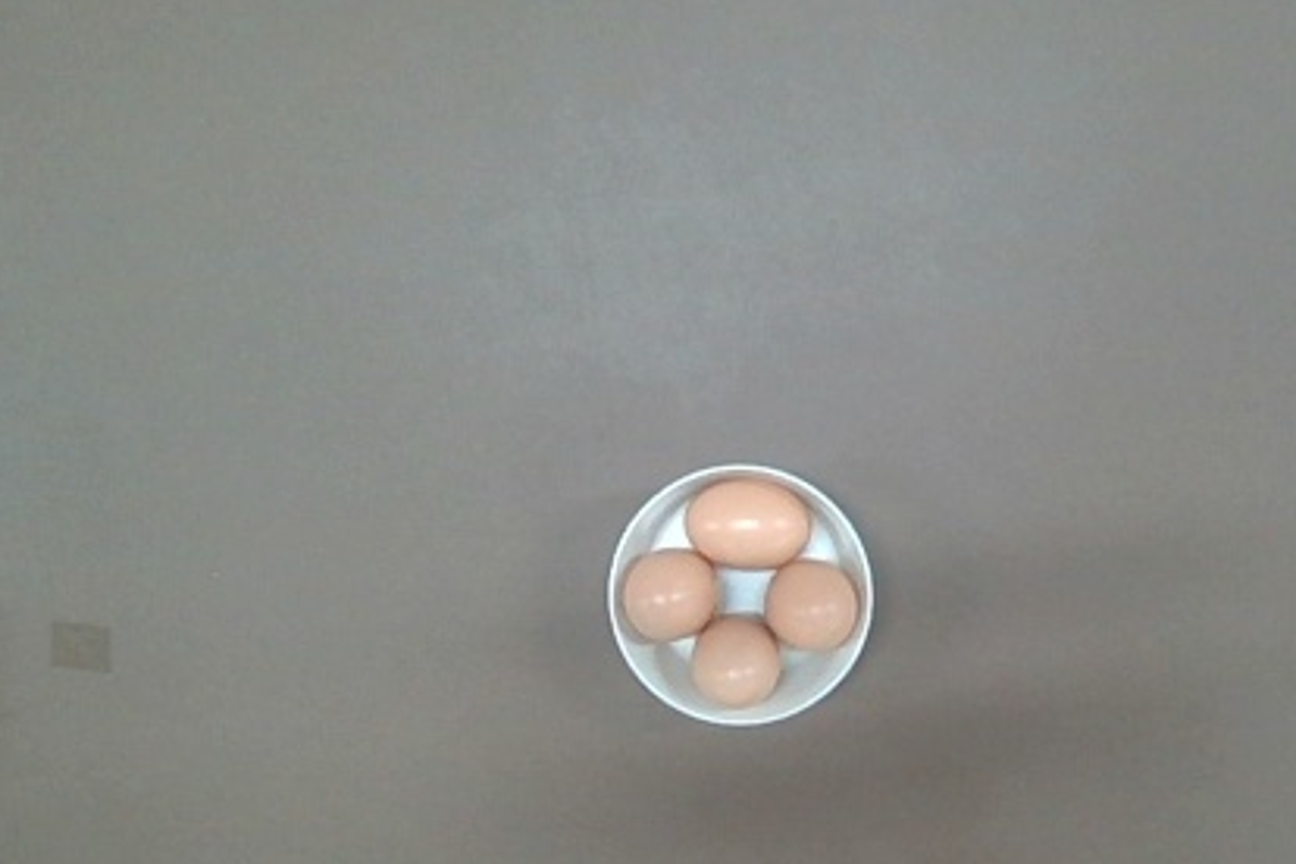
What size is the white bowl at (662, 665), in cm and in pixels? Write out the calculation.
Actual size ≈ 12.0 cm
Edges: (647, 504), (831, 687)
Apparent size = sqrt((831 - 647)^2 + (687 - 504)^2) = 260 px
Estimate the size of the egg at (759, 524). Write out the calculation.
Actual size ≈ 5.7 cm
Edges: (687, 524), (812, 524)
Apparent size = 812 - 687 = 125 px
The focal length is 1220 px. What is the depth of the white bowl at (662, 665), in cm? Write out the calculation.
Distance from the camera = focal length * actual size / apparent size = 1220 * 12.0 / 260 = 56.3 cm
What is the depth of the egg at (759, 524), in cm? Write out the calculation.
Distance from the camera = focal length * actual size / apparent size = 1220 * 5.7 / 125 = 55.6 cm
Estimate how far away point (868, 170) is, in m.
0.562
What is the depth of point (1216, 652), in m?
0.600
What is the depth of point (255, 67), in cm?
55.4
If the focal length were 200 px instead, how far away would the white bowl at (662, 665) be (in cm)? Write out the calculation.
Distance from the camera = focal length * actual size / apparent size = 200 * 12.0 / 260 = 9.2 cm
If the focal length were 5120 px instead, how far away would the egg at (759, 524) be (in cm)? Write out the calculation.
Distance from the camera = focal length * actual size / apparent size = 5120 * 5.7 / 125 = 233.5 cm
